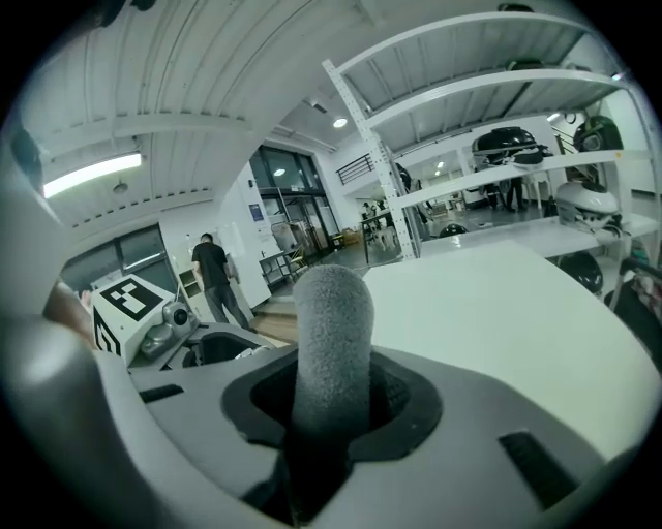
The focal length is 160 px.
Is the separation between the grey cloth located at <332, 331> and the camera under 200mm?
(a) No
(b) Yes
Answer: (b)
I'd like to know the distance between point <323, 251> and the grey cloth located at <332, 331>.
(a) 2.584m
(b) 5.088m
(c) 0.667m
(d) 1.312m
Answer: (b)
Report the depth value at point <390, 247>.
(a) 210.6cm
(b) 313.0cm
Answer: (b)
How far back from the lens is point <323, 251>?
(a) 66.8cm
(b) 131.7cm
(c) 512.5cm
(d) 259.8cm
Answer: (c)
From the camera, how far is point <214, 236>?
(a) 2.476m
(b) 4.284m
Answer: (a)
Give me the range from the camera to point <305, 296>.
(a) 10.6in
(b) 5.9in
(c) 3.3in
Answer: (c)
